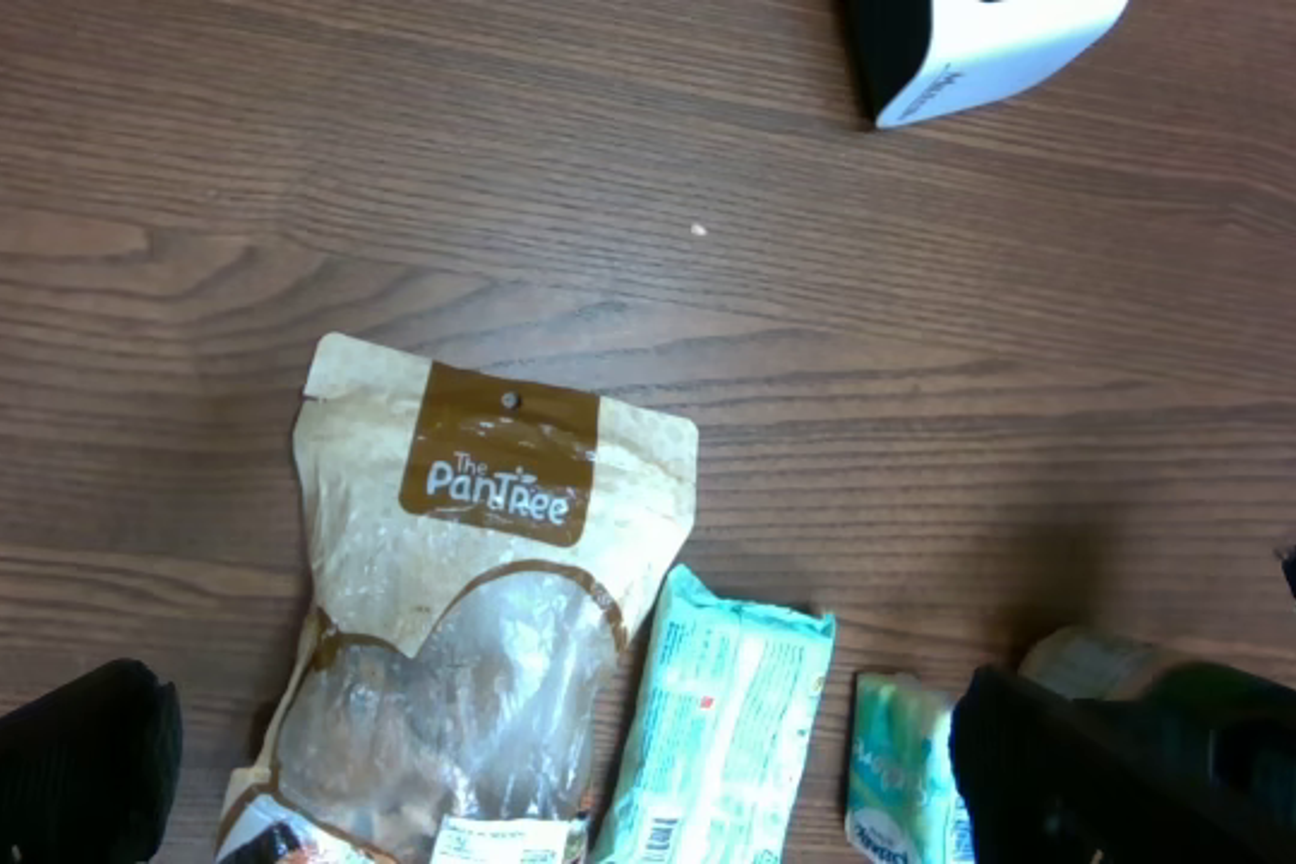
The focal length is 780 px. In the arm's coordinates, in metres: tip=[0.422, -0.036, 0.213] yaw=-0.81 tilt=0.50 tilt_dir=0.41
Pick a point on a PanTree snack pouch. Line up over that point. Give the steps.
PanTree snack pouch: at (502, 490)
Going straight down, the gripper lands at: (440, 533)
Offset right in the image ≈ 0.022 m
Offset up in the image ≈ 0.015 m
Image right, in the arm's axes = (cos(yaw), sin(yaw)) = (cos(-0.81), sin(-0.81)) = (0.689, -0.724)
Image up, in the arm's axes = (-sin(yaw), cos(yaw)) = (0.724, 0.689)
Move = offset right * image right + offset up * image up = 0.022 * (0.689, -0.724) + 0.015 * (0.724, 0.689) = (0.026, -0.006) m
Target = tip + move = (0.422, -0.036) + (0.026, -0.006) = (0.448, -0.042) m
Length of the move = sqrt(0.026^2 + (-0.006)^2) = 0.027 m
Lined up already (within 0.02 m)? 0.027 >= 0.02, so no
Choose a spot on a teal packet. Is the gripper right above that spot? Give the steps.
Teal packet: at (738, 663)
Going straight down, the gripper lands at: (440, 533)
Offset right in the image ≈ 0.116 m
Offset up in the image ≈ -0.054 m
Image right, in the arm's axes = (cos(yaw), sin(yaw)) = (cos(-0.81), sin(-0.81)) = (0.689, -0.724)
Image up, in the arm's axes = (-sin(yaw), cos(yaw)) = (0.724, 0.689)
Move = offset right * image right + offset up * image up = 0.116 * (0.689, -0.724) + (-0.054) * (0.724, 0.689) = (0.041, -0.121) m
Target = tip + move = (0.422, -0.036) + (0.041, -0.121) = (0.463, -0.157) m
Length of the move = sqrt(0.041^2 + (-0.121)^2) = 0.128 m
Lined up (within 0.02 m)? 0.128 >= 0.02, so no
